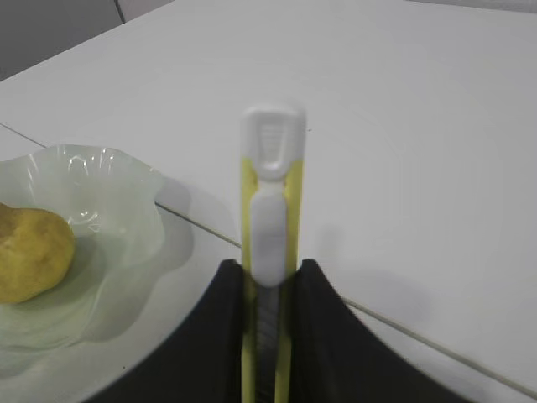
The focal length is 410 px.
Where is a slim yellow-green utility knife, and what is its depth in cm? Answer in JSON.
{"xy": [273, 129], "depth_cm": 8.9}
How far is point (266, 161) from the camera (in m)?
0.092
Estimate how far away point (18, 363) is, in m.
0.278
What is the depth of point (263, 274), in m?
0.102
